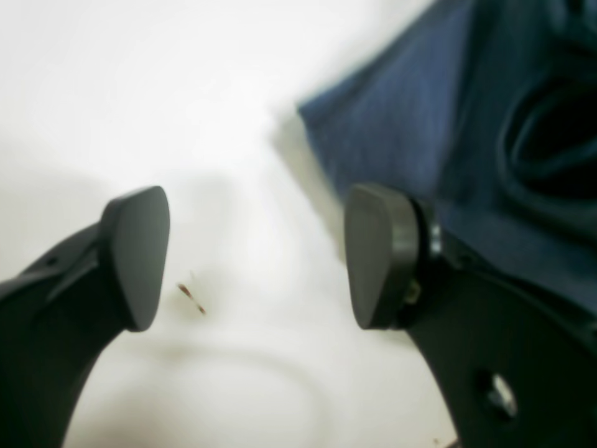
Give me the range from the camera to the spot at (316, 399). A rough figure will do. Spell it out.

Two hundred seventeen millimetres.

How far is the spot at (123, 74) from me, looking through this camera? A rough figure will do. Spell it out.

One hundred eighty-five millimetres.

What's the range from the camera to the spot at (467, 53)? A rough figure will do. Spell it out.

One hundred ninety-one millimetres.

Measure how far the spot at (241, 162) and the spot at (425, 40) are from each other. A rough figure will do. Spell it out.

One hundred fifteen millimetres.

